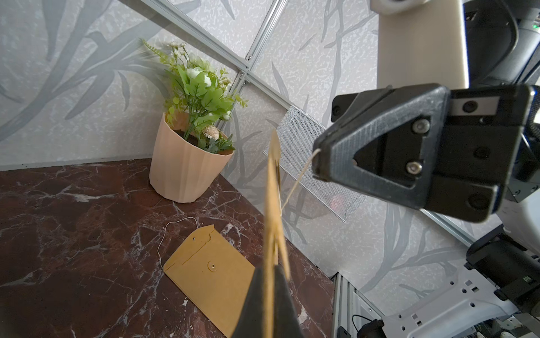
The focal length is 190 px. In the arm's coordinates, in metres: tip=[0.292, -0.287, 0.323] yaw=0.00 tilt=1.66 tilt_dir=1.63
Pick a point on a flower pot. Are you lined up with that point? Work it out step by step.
Flower pot: at (184, 172)
Where the gripper would land if lowered straight down: (269, 275)
Gap right in the picture ≈ -0.126 m
Gap up in the picture ≈ 0.365 m
Picture right, in the arm's axes = (cos(yaw), sin(yaw)) = (cos(0.00), sin(0.00)) = (1.000, 0.000)
Picture up, in the arm's axes = (-sin(yaw), cos(yaw)) = (0.000, 1.000)
Move = gap right · picture right + gap up · picture up = -0.126 · (1.000, 0.000) + 0.365 · (0.000, 1.000) = (-0.126, 0.365) m
Target = tip + move = (0.292, -0.287) + (-0.126, 0.365) = (0.166, 0.078) m
Length of the move = √((-0.126)² + 0.365²) = 0.386 m
Lined up (within 0.02 m)? 0.386 ≥ 0.02, so no
